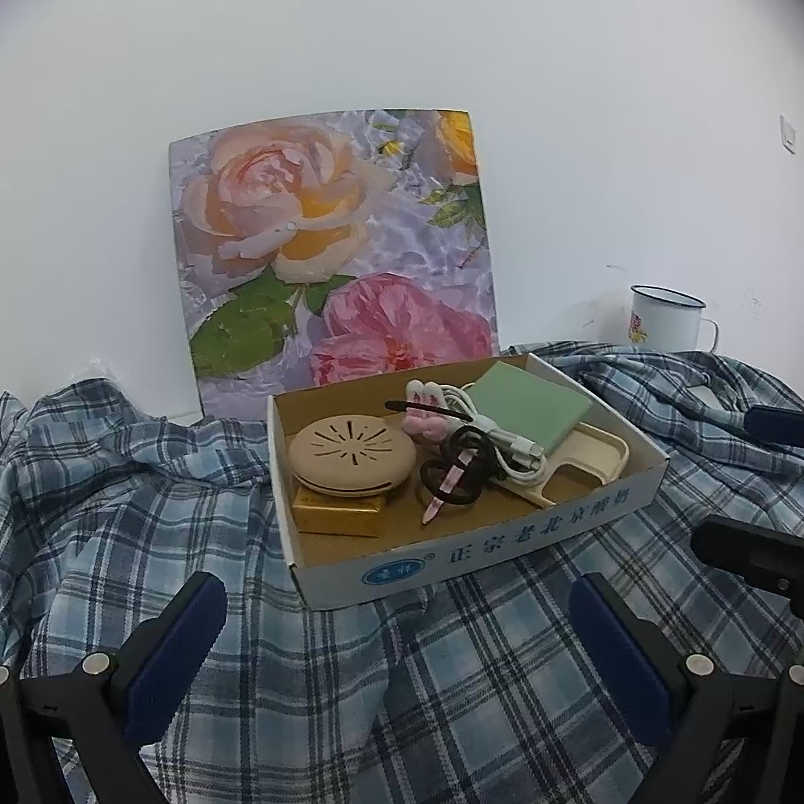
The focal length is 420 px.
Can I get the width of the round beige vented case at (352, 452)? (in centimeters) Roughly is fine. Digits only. 8
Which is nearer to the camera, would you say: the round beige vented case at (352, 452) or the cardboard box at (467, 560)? cardboard box
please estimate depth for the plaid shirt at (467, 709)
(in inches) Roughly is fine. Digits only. 6
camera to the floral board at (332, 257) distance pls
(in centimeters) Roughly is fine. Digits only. 34
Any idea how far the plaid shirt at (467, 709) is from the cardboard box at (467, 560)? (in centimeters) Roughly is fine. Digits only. 8
